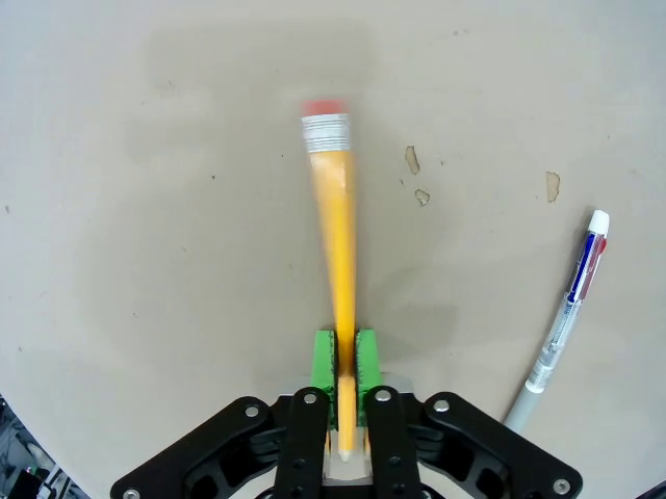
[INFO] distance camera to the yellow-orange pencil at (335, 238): 5.2 inches
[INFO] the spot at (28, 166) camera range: 5.0 inches
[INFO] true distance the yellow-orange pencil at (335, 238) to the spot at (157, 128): 3.1 inches
